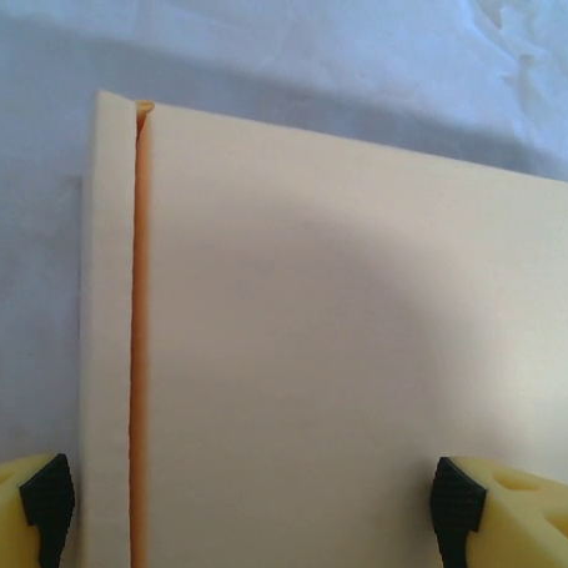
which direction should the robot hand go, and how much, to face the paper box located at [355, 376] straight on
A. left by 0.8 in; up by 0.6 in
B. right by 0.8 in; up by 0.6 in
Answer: B
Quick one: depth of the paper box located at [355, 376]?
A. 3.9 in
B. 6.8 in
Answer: A
